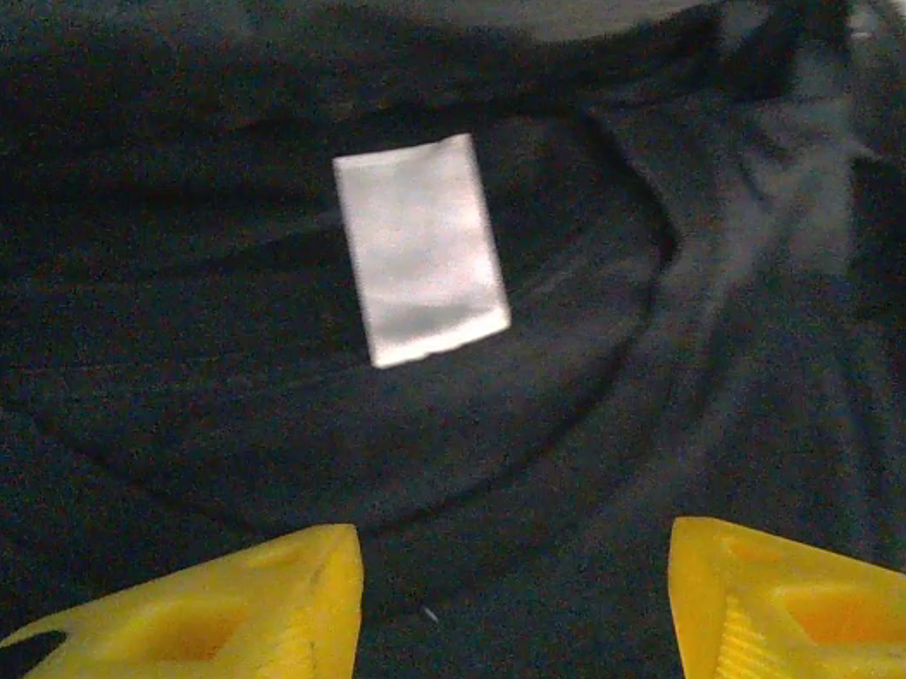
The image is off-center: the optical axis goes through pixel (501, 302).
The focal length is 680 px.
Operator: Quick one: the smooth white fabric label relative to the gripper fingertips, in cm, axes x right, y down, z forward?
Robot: -1.9, -4.7, 5.7
